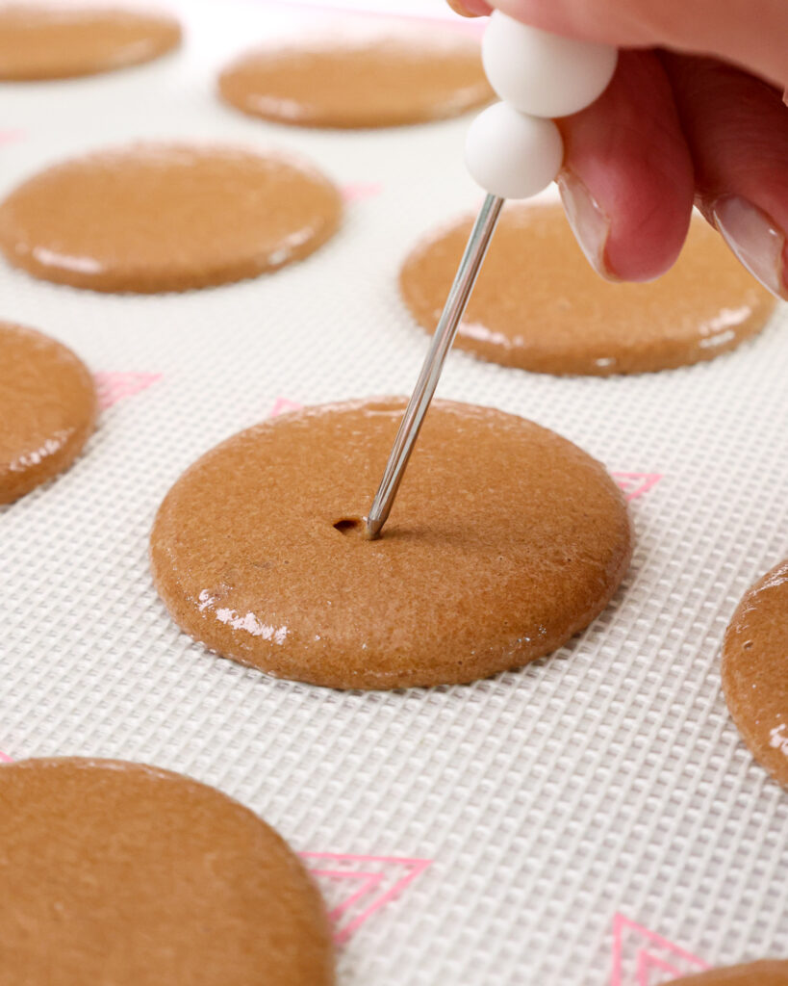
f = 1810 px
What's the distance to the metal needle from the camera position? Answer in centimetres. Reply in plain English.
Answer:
The camera is separated from the metal needle by 14.9 cm.
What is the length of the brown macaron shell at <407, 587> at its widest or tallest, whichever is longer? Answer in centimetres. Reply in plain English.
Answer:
The span of the brown macaron shell at <407, 587> along its longest direction is 4.3 cm.
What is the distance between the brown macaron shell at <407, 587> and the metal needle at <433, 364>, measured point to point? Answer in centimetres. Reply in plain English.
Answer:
The actual distance between the brown macaron shell at <407, 587> and the metal needle at <433, 364> is close to 2.0 cm.
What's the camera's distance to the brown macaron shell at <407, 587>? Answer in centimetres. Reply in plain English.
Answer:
The z-distance from the camera to the brown macaron shell at <407, 587> is 15.6 cm.
